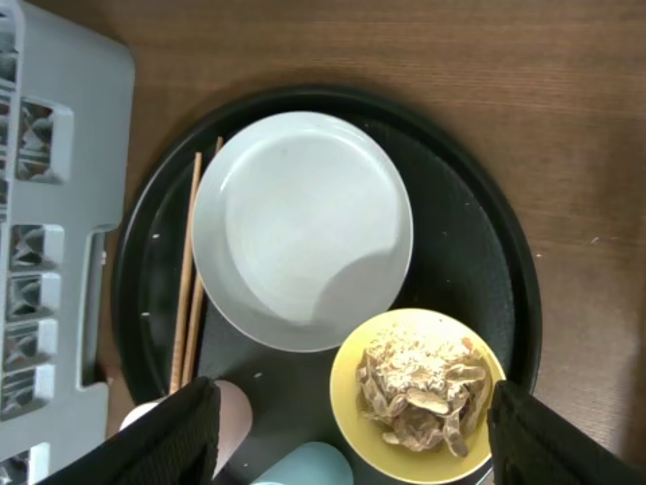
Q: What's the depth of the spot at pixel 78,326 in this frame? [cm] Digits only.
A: 40.5
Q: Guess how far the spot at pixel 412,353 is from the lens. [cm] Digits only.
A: 31.7
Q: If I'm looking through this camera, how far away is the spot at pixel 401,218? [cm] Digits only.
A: 32.8
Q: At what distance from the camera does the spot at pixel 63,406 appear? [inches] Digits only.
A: 15.8
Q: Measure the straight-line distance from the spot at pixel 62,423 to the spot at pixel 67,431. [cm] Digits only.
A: 1.1
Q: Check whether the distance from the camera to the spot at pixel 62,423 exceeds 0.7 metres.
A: no
